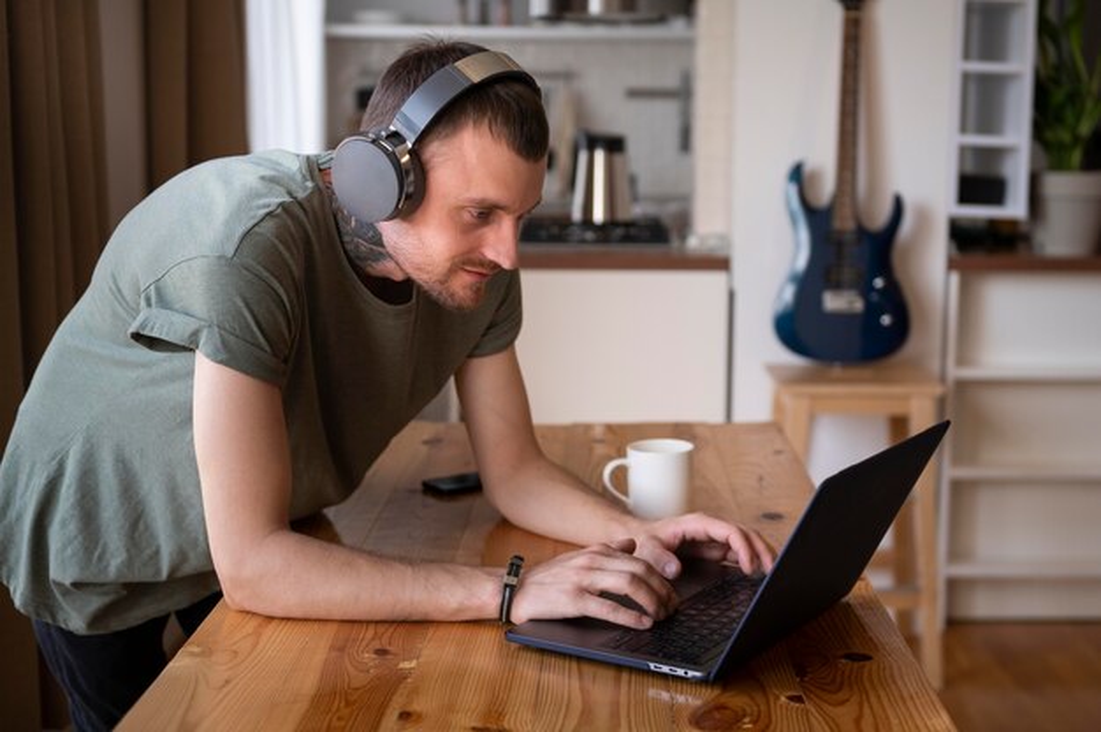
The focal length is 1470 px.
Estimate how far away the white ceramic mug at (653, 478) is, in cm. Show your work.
Endpoints: (602, 478), (690, 478)
Actual size ≈ 10.5 cm
Size in pixels = 690 − 602 = 88 px
Distance from the camera = focal length × actual size ÷ size in pixels = 1470 × 10.5 ÷ 88 = 175.4 cm
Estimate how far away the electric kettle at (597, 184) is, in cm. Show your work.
Endpoints: (605, 133), (599, 225)
Actual size ≈ 25.9 cm
Size in pixels = √((605 − 599)² + (225 − 133)²) = 92 px
Distance from the camera = focal length × actual size ÷ size in pixels = 1470 × 25.9 ÷ 92 = 413.8 cm
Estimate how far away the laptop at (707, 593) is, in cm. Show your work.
Endpoints: (507, 638), (950, 426)
Actual size ≈ 43.7 cm
Size in pixels = √((950 − 507)² + (638 − 426)²) = 491 px
Distance from the camera = focal length × actual size ÷ size in pixels = 1470 × 43.7 ÷ 491 = 130.8 cm
